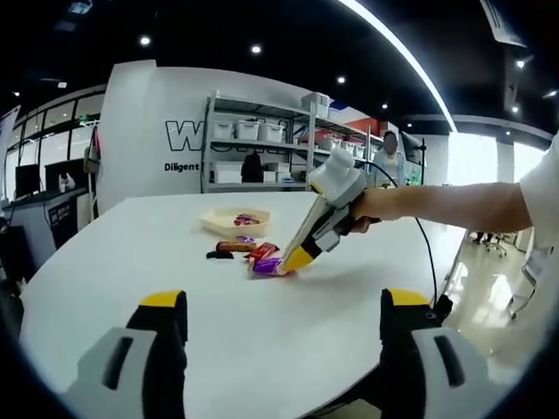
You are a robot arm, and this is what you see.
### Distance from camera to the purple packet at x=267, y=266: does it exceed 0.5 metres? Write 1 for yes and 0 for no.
0

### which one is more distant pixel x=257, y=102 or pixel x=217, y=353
Pixel x=257, y=102, by depth.

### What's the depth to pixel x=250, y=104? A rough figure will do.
I'd say 2.29 metres.

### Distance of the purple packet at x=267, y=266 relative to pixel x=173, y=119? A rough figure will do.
Estimated: 2.73 metres.

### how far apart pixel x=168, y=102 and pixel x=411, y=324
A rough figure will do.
I'd say 3.04 metres.

